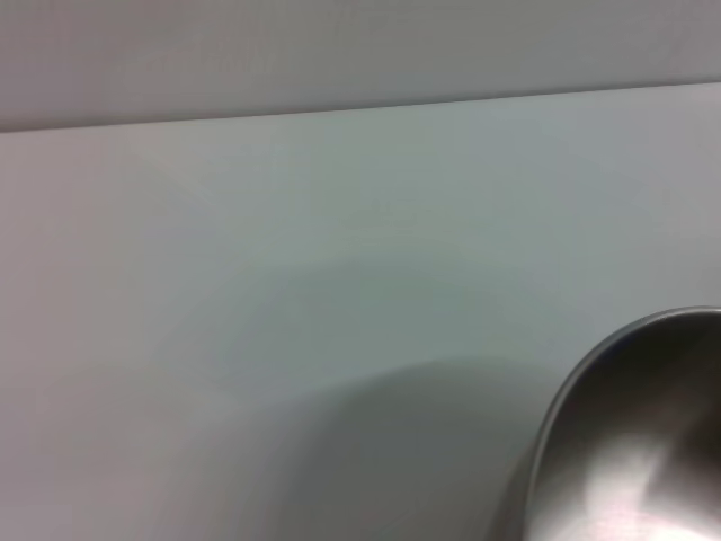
camera to pixel 414,221 distance pls -> 0.332 meters
From the camera's point of view, is pixel 592,138 or pixel 239,209 farther away? -> pixel 592,138
Estimate the real-world distance between pixel 80,177 and pixel 592,138. -> 0.273 meters
Tell which is farther away: pixel 199,175 or pixel 394,116. -> pixel 394,116
From where this photo was taken, how far away is pixel 80,177? -> 0.299 meters
Report the depth value at pixel 495,312. -> 0.311 meters
Give me the direct distance from pixel 495,312 to pixel 394,116. -> 0.126 meters
